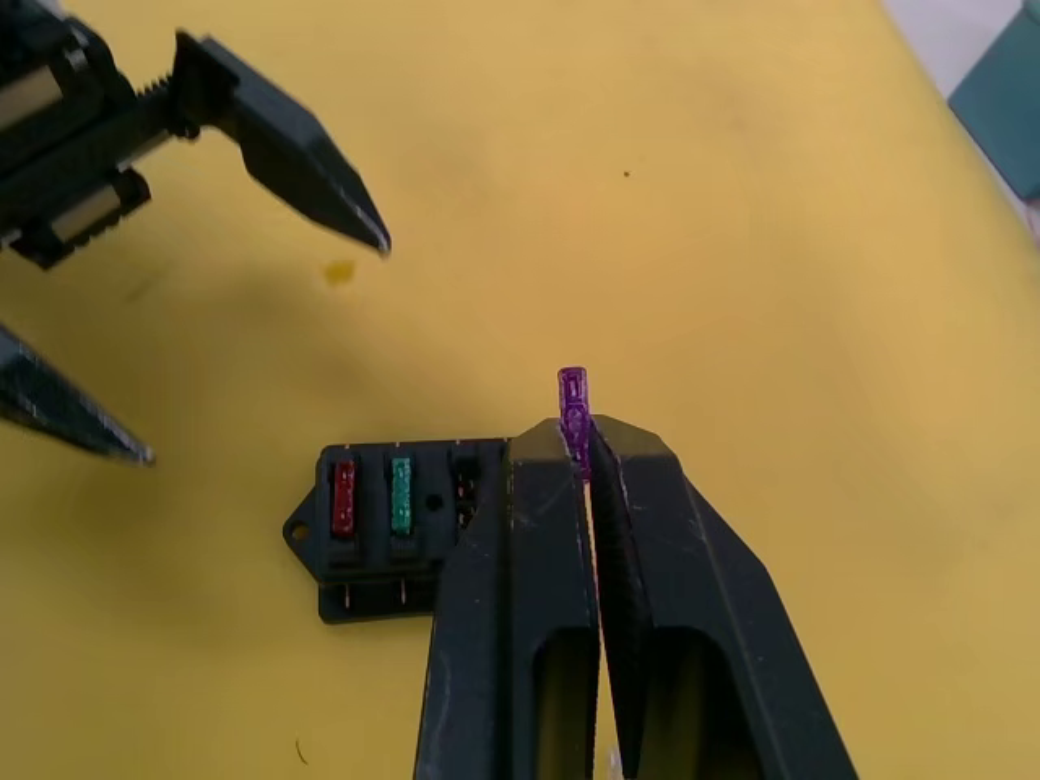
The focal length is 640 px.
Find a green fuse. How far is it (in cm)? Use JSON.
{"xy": [398, 467], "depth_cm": 17.6}
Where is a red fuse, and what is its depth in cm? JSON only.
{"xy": [345, 472], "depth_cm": 17.2}
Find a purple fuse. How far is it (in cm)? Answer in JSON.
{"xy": [576, 421], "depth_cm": 9.5}
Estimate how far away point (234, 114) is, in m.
0.165
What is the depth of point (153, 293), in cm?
21.0
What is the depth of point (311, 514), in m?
0.188
